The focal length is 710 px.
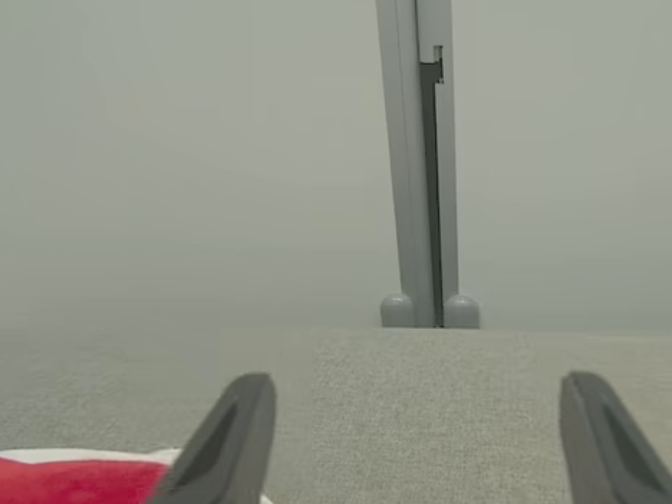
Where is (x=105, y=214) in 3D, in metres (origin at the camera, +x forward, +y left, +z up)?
(0.858, 0.265, 0.040)

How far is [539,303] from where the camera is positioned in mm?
768

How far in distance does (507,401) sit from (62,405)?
0.821 ft

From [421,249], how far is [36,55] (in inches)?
17.84

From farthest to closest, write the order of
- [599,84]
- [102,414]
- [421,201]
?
[421,201], [599,84], [102,414]

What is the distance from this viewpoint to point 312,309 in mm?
844

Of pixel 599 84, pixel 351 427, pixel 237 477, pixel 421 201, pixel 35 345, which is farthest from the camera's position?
pixel 421 201

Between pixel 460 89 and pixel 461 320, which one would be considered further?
pixel 461 320

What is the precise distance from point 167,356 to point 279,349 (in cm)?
7.3

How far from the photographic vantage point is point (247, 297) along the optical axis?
858 millimetres

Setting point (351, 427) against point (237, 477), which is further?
point (351, 427)

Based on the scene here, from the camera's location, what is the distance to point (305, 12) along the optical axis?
28.02 inches

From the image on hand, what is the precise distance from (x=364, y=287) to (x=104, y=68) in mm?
357

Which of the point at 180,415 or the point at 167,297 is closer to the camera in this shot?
the point at 180,415

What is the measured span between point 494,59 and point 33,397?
1.615 ft

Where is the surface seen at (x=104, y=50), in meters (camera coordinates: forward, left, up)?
(0.779, 0.236, 0.203)

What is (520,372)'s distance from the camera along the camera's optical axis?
397 millimetres

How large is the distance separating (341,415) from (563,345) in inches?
6.04

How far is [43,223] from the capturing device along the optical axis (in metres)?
0.884

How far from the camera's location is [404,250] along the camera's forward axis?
788mm

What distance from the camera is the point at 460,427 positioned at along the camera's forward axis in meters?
0.345

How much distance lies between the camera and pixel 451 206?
75.2 centimetres

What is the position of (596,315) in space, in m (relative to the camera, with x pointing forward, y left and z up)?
(0.755, -0.285, -0.069)
